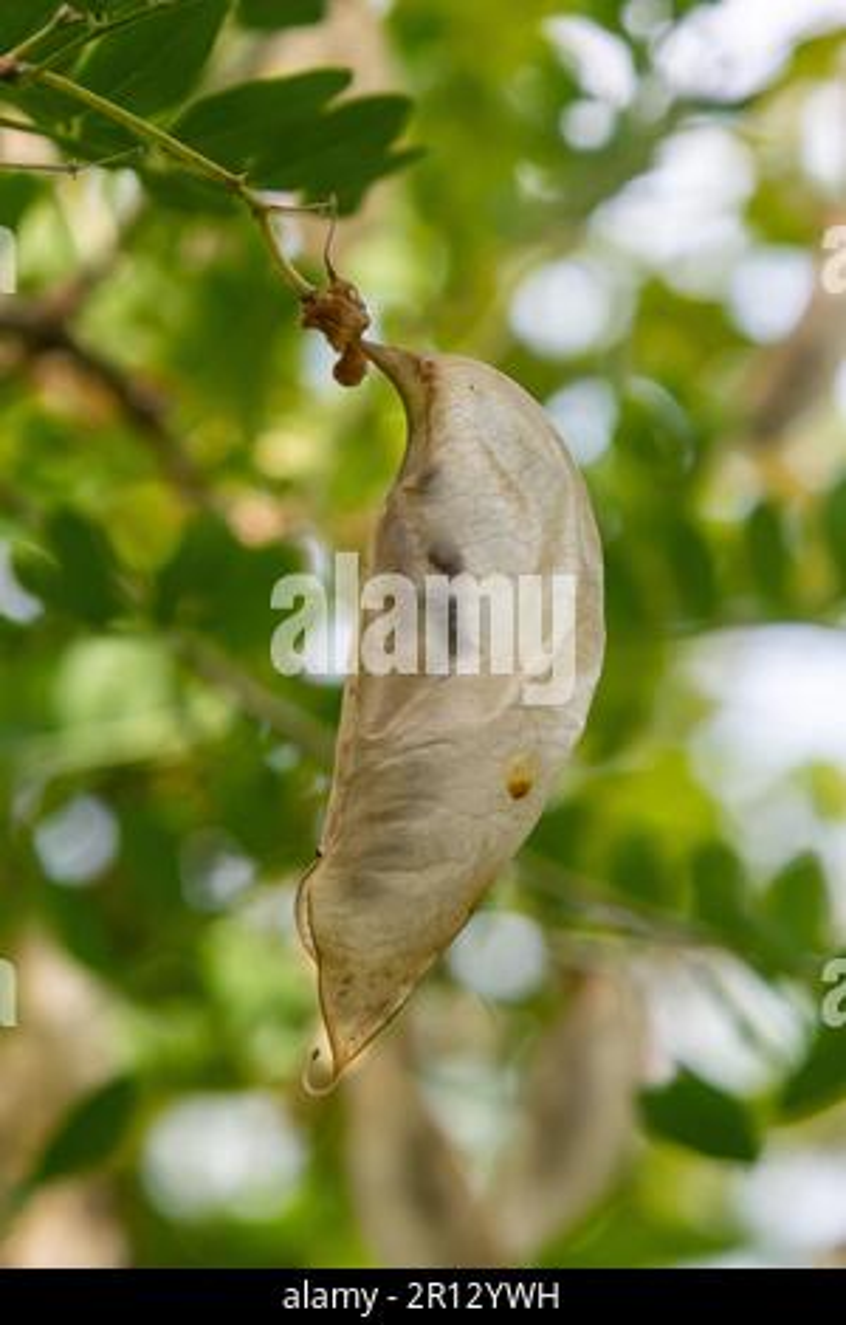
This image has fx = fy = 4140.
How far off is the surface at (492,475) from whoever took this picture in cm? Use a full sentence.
Seen from the camera, the surface at (492,475) lies at a depth of 34.4 cm.
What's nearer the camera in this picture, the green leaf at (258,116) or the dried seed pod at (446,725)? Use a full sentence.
Between the green leaf at (258,116) and the dried seed pod at (446,725), the one more in the foreground is the dried seed pod.
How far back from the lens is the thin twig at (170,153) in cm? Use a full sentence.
The thin twig at (170,153) appears at a camera distance of 35.5 cm.
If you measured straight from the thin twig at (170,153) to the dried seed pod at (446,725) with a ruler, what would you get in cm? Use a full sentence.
Between the thin twig at (170,153) and the dried seed pod at (446,725), the distance is 5.8 cm.
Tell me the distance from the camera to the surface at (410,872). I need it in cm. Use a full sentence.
The z-distance from the camera to the surface at (410,872) is 33.4 cm.
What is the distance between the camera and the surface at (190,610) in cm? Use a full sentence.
The surface at (190,610) is at a depth of 50.2 cm.
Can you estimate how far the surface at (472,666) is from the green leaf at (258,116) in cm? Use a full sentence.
In the real scene, the green leaf at (258,116) and the surface at (472,666) are separated by 9.1 cm, point to point.
